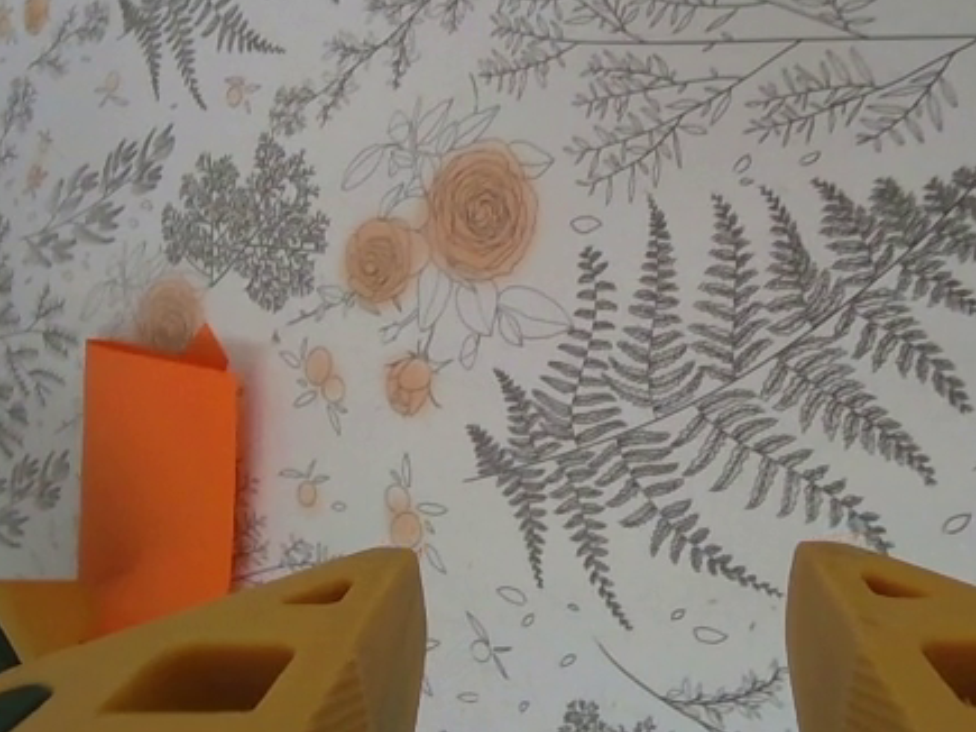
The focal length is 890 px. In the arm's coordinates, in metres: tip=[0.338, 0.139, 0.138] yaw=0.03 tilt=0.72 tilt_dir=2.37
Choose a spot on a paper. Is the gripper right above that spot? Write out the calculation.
Paper: pixel (162, 474)
Spot straight below the gripper: (892, 434)
Gap right in the picture: about -0.244 m
Gap up in the picture: about -0.029 m
Picture right, in the arm's axes = (cos(yaw), sin(yaw)) = (cos(0.03), sin(0.03)) = (1.000, 0.030)
Picture up, in the arm's axes = (-sin(yaw), cos(yaw)) = (-0.030, 1.000)
Move = gap right * picture right + gap up * picture up = -0.244 * (1.000, 0.030) + (-0.029) * (-0.030, 1.000) = (-0.243, -0.036) m
Goal = tip + move = (0.338, 0.139) + (-0.243, -0.036) = (0.095, 0.103) m
Length of the move = sqrt((-0.243)^2 + (-0.036)^2) = 0.246 m
Lined up (within 0.02 m)? 0.246 >= 0.02, so no
